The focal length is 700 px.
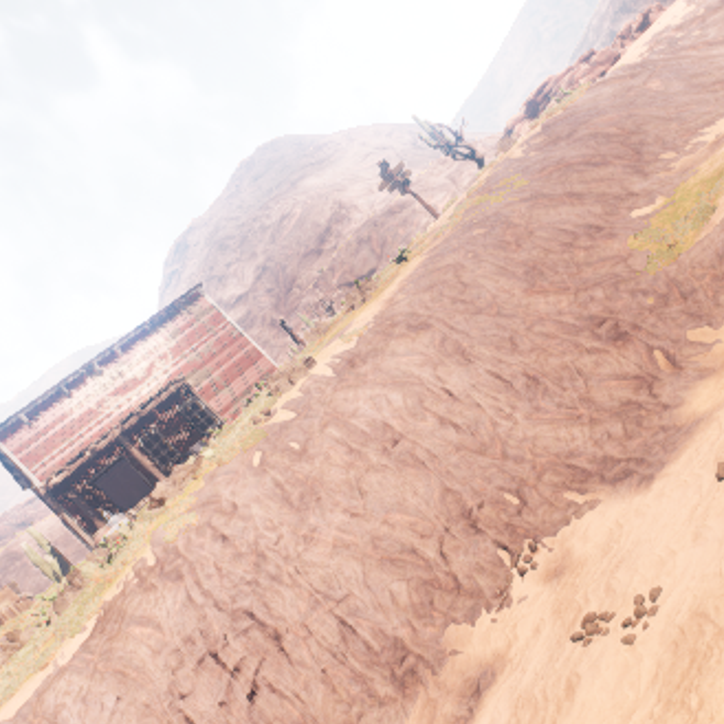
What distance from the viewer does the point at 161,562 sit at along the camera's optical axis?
13399mm

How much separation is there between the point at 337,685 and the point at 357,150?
211 ft

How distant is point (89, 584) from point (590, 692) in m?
12.0

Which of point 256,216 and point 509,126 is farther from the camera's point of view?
point 256,216

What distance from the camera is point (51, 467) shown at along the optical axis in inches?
1130

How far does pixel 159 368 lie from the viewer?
31.1 metres

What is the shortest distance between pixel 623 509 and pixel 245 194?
72060 mm

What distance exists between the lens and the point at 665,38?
28.8 metres

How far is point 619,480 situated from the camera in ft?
33.7

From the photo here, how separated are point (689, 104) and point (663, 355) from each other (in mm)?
9262

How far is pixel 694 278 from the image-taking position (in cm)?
1187

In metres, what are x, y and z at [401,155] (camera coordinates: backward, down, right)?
(-68.01, -20.46, 4.11)

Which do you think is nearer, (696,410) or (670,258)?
(696,410)

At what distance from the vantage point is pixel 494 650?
371 inches

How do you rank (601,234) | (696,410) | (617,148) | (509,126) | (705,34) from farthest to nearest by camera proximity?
(509,126) → (705,34) → (617,148) → (601,234) → (696,410)

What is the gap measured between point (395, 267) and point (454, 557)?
34.6ft

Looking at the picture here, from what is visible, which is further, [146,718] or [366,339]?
[366,339]

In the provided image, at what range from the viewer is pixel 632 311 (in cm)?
1266

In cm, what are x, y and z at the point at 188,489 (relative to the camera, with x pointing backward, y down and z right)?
(-1553, 264, -358)

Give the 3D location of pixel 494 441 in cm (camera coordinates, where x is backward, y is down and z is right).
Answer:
(-1232, 136, 237)

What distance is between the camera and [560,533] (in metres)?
10.3

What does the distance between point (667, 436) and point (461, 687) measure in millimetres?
4587

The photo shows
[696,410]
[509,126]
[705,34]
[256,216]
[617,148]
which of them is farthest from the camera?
[256,216]
